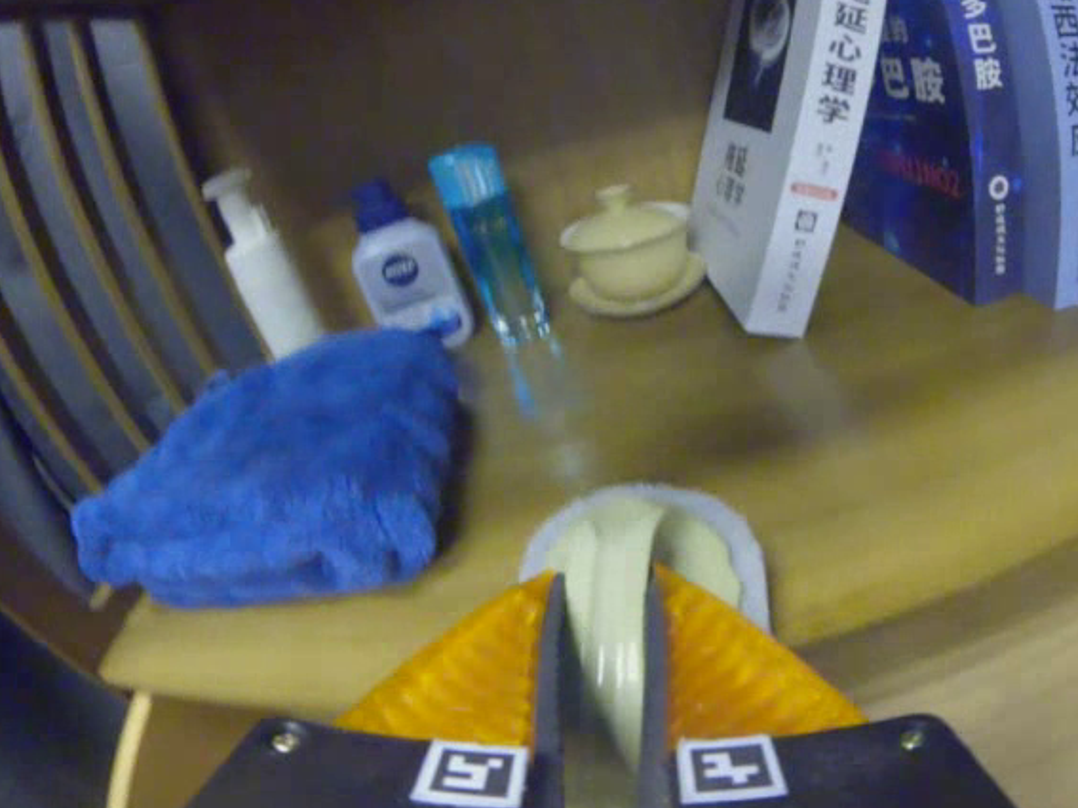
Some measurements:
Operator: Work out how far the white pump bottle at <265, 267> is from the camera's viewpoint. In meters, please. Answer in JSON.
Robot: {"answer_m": 0.361}
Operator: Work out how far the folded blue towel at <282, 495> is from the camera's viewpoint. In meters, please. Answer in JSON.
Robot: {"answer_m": 0.193}
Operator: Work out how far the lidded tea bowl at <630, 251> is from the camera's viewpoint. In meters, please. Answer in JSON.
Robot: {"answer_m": 0.347}
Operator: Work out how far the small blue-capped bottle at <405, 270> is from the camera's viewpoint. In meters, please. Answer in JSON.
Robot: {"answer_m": 0.375}
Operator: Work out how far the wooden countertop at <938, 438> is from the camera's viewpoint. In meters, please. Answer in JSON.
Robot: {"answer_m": 0.223}
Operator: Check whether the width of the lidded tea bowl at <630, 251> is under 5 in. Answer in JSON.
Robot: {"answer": true}
